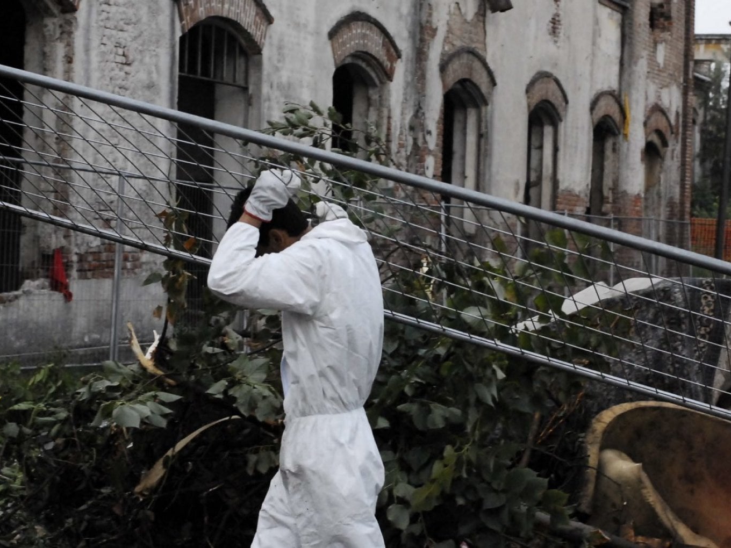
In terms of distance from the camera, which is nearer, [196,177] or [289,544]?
[289,544]

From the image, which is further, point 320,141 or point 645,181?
point 645,181

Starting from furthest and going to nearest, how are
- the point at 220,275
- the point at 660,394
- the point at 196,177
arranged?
the point at 196,177 > the point at 660,394 > the point at 220,275

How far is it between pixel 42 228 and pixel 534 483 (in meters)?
6.18

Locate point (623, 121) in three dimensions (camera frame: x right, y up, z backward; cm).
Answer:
(451, 268, -2188)

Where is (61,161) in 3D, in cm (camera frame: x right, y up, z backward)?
(-236, 87, -953)

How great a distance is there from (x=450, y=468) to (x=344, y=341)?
0.94 metres

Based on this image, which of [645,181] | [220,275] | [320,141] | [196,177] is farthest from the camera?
[645,181]

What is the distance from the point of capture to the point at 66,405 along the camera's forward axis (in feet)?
17.5

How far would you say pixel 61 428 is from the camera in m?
5.22

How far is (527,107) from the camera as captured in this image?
18.1 metres

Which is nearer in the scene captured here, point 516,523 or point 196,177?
point 516,523

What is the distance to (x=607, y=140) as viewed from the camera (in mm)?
21999

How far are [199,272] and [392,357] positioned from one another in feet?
20.1

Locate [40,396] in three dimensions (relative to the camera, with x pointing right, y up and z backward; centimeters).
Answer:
(-197, -74, -746)

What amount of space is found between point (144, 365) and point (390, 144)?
31.2 ft

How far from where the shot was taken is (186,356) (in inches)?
208

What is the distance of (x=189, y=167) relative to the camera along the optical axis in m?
11.7

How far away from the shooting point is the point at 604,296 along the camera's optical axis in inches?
233

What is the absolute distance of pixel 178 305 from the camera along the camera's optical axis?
5512 millimetres

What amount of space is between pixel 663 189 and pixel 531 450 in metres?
19.8

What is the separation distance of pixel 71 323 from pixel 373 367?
6.04 metres

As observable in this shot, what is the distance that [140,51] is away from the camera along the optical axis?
10.7 m
